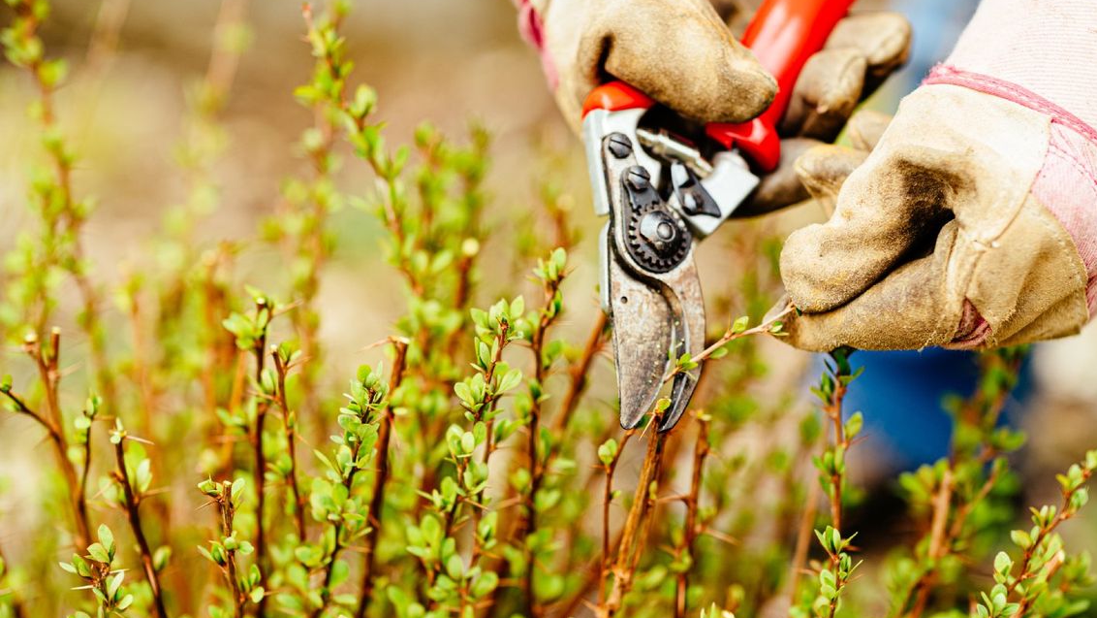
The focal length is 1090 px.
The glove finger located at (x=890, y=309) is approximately 2.6 centimeters in width.
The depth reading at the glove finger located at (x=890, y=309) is 39.0 centimeters.
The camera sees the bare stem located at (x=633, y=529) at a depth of 39.2 centimeters.
